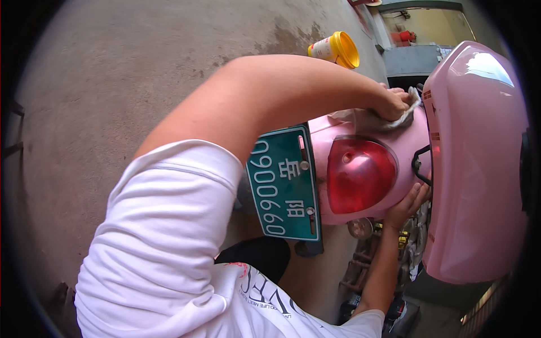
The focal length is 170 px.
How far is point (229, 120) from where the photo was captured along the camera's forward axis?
0.100 metres

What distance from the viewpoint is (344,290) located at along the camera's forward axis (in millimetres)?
1903

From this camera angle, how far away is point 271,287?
248 millimetres

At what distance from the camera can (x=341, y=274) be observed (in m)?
1.678

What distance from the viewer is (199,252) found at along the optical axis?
0.081 meters

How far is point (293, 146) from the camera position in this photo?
0.866ft
